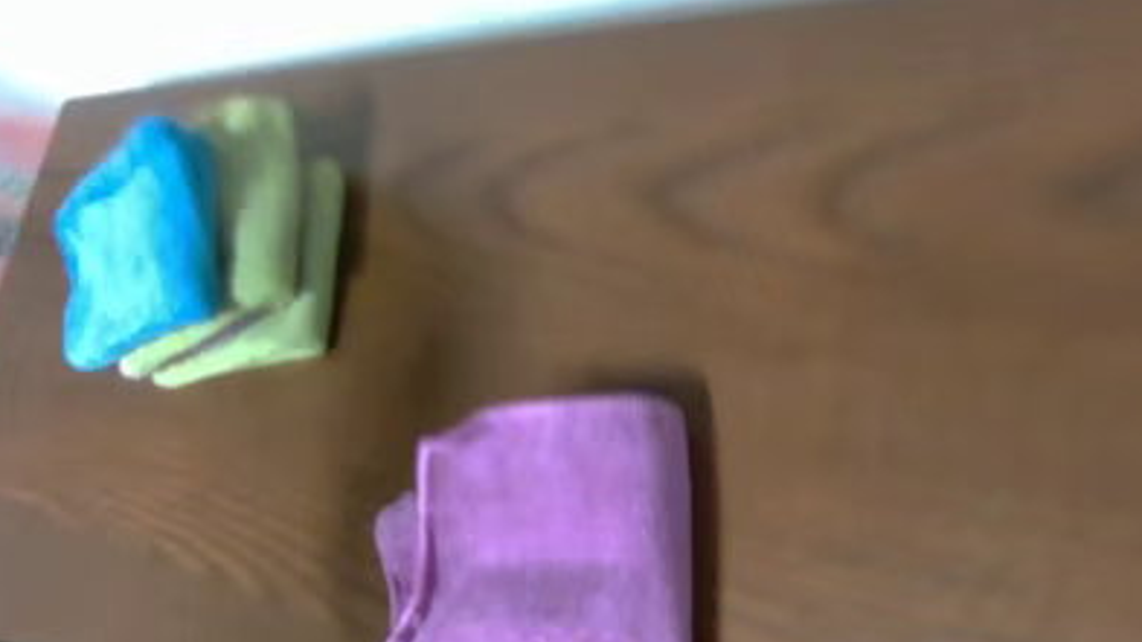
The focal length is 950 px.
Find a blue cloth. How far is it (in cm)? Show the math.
Location: (135, 222)
Opposite edges: (133, 130), (143, 344)
Apparent size = √((143 - 133)² + (344 - 130)²) = 214 px
Actual size ≈ 12.2 cm
Depth = focal length × actual size / apparent size = 950 × 12.2 / 214 = 54.2 cm
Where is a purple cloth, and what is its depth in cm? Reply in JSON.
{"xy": [533, 541], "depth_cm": 39.6}
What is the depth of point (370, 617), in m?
0.491
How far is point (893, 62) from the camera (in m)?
0.403
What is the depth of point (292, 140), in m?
0.560
